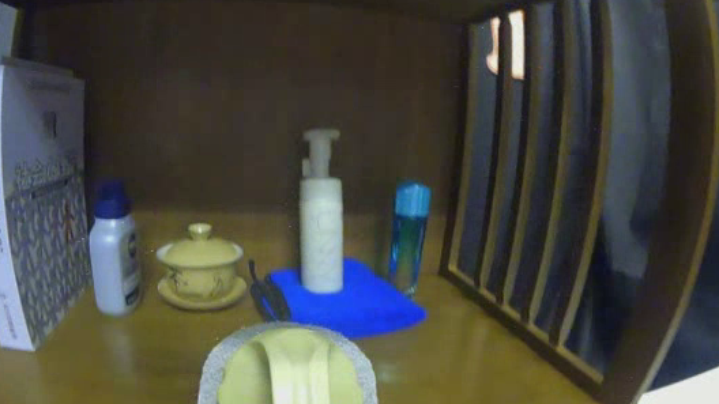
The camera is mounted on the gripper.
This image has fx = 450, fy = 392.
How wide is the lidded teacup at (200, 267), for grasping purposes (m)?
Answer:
approximately 0.08 metres
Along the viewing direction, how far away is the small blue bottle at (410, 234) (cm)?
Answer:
approximately 43 centimetres
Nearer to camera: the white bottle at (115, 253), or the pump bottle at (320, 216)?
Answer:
the white bottle
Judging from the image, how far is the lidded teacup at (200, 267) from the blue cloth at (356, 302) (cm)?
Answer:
approximately 14 centimetres
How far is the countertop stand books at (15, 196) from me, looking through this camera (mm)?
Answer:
approximately 283 millimetres
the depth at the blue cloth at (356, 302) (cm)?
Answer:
approximately 40 centimetres
